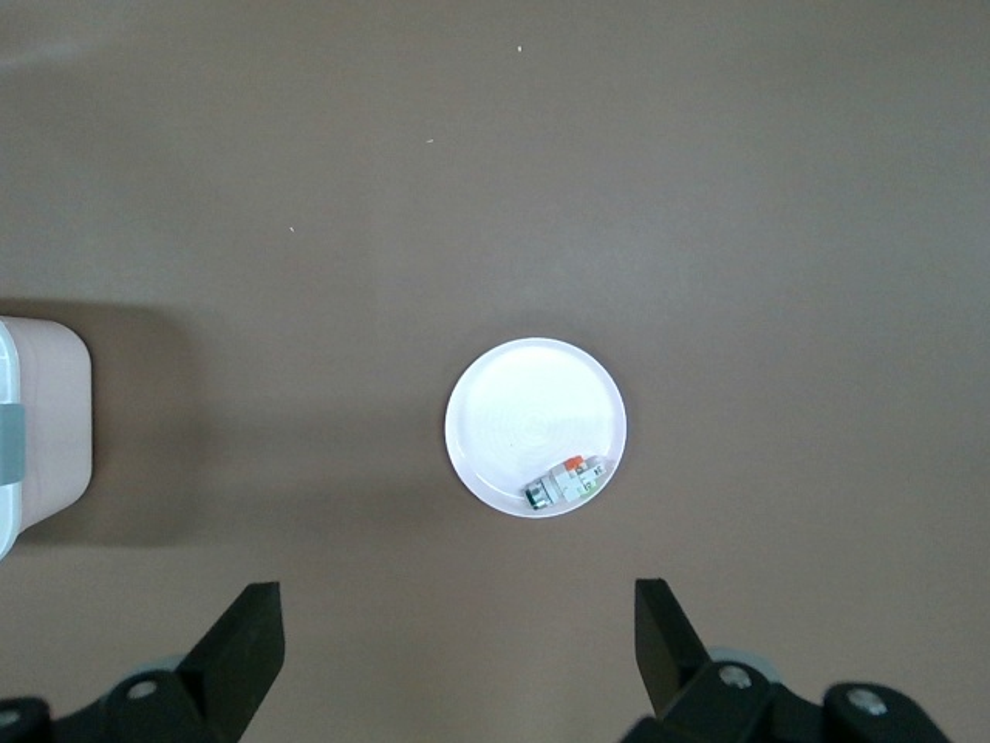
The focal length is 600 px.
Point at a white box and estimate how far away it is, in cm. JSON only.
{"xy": [47, 378], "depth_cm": 54.0}
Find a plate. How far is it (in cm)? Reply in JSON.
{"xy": [534, 406], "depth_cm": 62.5}
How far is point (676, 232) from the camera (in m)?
0.61
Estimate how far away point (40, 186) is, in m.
0.61
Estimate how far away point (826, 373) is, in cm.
62.4
